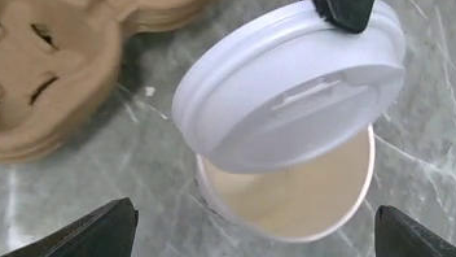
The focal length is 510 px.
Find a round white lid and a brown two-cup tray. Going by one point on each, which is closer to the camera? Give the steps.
Round white lid: pixel (292, 87), depth ≈ 14.9 cm
Brown two-cup tray: pixel (29, 36), depth ≈ 29.0 cm
Depths: 14.9 < 29.0
Closer: round white lid
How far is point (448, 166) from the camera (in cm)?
38.8
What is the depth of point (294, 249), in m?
0.344
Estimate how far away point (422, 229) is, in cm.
12.4
